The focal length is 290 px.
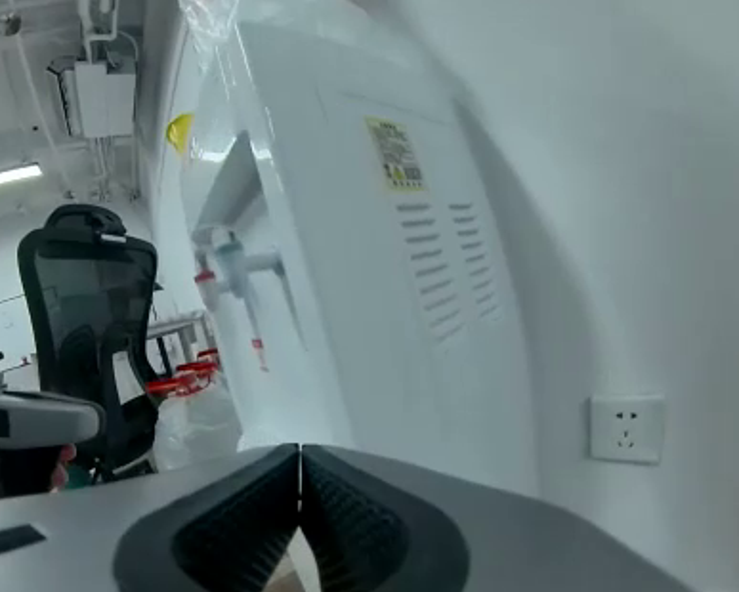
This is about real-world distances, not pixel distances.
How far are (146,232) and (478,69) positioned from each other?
15.569 feet

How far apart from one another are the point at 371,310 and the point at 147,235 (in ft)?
15.56

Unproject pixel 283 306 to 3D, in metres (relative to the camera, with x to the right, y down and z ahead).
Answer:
(-0.077, 0.010, 0.253)

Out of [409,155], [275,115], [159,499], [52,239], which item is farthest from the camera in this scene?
[52,239]

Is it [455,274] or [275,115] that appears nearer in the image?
[275,115]

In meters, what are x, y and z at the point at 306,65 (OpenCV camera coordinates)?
(-0.042, -0.183, 0.189)

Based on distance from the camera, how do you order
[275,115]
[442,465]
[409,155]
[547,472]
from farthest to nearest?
[547,472] → [409,155] → [442,465] → [275,115]

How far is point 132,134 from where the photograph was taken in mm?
2138

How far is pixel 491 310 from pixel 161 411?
72.7 centimetres

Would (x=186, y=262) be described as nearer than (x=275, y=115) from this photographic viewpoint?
No

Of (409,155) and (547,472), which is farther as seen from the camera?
(547,472)

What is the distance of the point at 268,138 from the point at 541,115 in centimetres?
30.3

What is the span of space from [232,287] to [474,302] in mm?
225

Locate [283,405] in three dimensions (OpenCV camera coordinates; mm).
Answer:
(-94, 125, 303)

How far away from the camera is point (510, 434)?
311 mm

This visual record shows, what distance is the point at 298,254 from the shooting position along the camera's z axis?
164 mm

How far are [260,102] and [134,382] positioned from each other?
91.4cm

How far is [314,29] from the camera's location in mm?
273

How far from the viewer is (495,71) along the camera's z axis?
0.30 metres

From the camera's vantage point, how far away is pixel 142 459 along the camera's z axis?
2.113 feet

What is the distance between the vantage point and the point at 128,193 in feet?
10.72

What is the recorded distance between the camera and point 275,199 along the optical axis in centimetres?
16.8

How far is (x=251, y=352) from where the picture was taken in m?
0.35
